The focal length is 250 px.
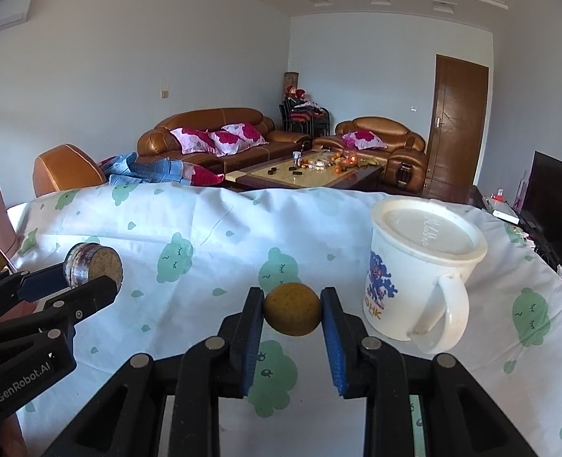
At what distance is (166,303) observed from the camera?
0.706 ft

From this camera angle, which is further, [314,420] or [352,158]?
[352,158]

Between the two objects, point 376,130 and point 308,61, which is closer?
point 376,130

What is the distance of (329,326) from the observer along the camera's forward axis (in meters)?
0.09

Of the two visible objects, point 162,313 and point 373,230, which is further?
point 162,313

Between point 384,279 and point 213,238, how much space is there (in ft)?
0.62

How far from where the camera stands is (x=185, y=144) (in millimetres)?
2178

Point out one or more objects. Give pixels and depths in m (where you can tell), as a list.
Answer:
- wooden door [457,123]: 2.908 m
- TV [556,197]
- coffee table [311,172]: 1.710 m
- patterned cloth [213,230]: 0.281 m

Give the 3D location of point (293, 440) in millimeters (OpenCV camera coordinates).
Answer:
(6, 128, 112)

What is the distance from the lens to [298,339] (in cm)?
18.7

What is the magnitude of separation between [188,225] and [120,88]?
2.63m

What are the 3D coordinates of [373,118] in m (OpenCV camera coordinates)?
(1.359, -1.634, 3.305)

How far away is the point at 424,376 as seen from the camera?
0.06m

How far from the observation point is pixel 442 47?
2493 millimetres

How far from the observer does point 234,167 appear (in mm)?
2307

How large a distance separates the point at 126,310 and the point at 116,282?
8.1 centimetres

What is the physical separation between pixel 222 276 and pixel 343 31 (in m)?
4.58

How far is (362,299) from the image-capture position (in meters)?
0.23
